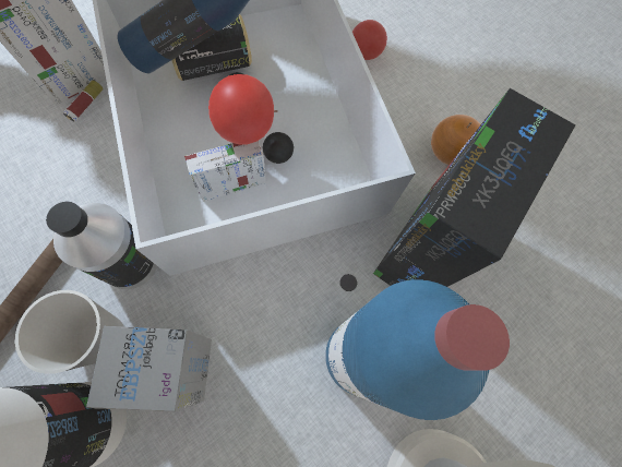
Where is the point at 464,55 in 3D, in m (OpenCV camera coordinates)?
(0.251, -0.292, 0.643)

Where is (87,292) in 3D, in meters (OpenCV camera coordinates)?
(-0.275, 0.073, 0.489)

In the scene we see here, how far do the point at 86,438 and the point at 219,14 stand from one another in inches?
17.95

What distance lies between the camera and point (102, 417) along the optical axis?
1.283ft

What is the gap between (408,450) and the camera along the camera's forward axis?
1.388ft

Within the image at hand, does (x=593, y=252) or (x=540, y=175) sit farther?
(x=593, y=252)

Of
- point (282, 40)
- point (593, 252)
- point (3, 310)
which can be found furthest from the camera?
point (282, 40)

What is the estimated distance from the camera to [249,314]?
1.612 feet

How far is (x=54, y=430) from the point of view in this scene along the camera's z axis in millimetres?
310

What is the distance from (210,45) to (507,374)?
57.4cm

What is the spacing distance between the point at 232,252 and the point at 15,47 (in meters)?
0.363

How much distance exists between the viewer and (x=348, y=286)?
507 millimetres

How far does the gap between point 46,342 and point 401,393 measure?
37.3 cm

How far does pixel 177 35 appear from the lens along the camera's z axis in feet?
1.532

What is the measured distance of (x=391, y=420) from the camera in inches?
18.20

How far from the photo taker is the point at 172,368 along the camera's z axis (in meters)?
0.351

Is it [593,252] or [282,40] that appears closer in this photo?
[593,252]

